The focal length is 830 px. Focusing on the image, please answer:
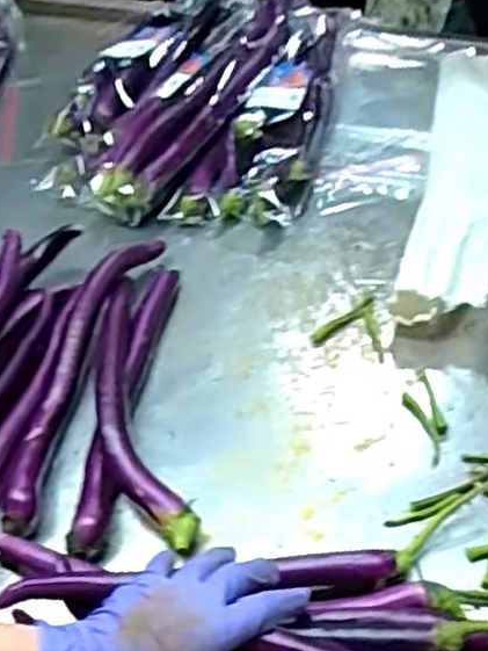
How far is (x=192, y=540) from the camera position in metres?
0.638

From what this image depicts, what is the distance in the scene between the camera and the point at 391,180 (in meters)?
1.016

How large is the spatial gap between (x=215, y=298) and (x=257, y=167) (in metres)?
0.155

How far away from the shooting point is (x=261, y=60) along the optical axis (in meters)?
1.070

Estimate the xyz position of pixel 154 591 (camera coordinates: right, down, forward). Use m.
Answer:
(-0.057, 0.165, 0.510)

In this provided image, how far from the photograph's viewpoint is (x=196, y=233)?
964 mm

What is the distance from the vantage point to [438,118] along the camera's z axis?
3.483 feet

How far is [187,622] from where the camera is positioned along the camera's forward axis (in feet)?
1.594

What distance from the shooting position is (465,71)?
1.135 metres

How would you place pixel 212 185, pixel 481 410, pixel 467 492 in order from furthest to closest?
pixel 212 185 > pixel 481 410 > pixel 467 492

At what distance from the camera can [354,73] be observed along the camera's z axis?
1.197m

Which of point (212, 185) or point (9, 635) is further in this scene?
point (212, 185)

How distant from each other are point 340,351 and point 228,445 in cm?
15.2

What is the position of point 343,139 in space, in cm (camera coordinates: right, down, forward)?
(12.5, -22.0, 107.6)

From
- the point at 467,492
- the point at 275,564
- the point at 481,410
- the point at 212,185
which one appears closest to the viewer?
the point at 275,564

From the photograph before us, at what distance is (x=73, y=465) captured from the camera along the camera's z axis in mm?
739

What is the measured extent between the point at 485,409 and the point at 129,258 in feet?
1.304

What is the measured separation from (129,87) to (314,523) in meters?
0.625

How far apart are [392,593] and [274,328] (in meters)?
0.346

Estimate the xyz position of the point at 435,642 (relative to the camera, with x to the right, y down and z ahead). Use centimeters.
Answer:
(12.0, 19.9, 49.3)

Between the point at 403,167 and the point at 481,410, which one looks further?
the point at 403,167

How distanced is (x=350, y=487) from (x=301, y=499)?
42 millimetres

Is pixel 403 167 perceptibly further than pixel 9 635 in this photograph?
Yes
